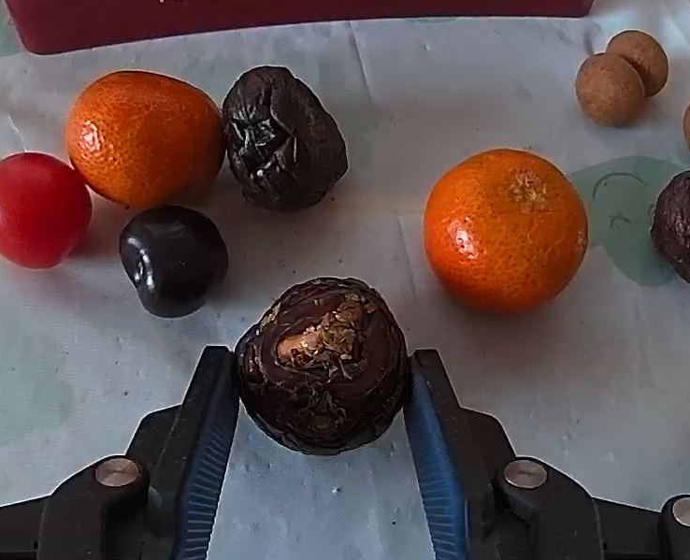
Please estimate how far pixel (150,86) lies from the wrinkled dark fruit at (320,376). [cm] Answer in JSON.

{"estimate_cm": 8.1}

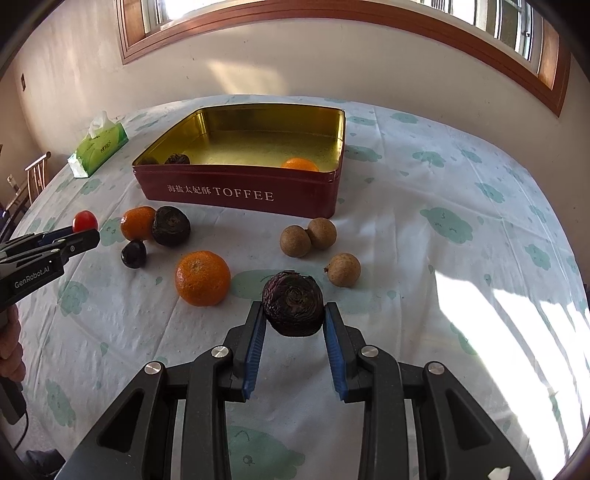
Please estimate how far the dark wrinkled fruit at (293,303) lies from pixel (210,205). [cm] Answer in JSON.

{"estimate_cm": 16.1}

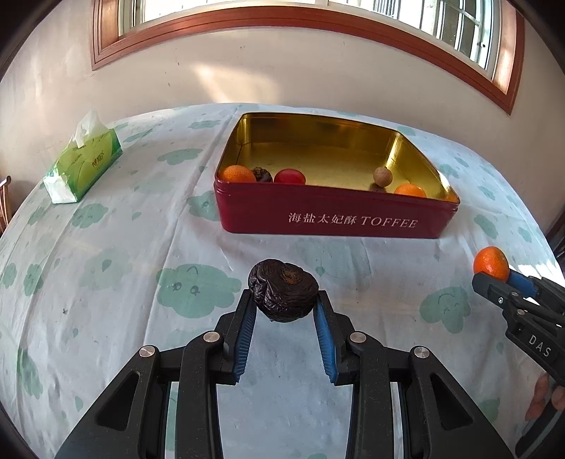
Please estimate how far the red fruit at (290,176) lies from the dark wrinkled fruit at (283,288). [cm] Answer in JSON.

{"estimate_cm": 12.6}

